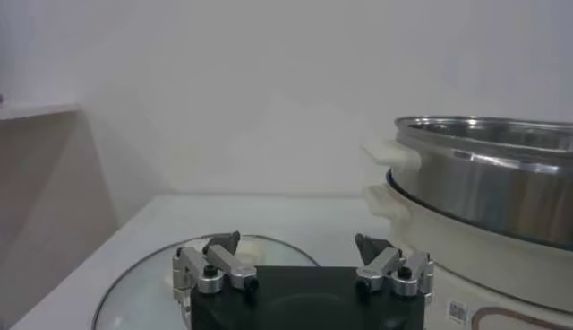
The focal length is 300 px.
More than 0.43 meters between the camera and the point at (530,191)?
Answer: No
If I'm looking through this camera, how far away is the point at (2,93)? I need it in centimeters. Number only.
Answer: 62.3
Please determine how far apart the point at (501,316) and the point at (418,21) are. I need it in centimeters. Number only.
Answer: 54.3
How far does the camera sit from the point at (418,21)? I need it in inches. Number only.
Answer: 23.1
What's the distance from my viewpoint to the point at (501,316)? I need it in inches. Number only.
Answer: 10.0
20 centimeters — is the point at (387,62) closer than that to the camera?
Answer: No
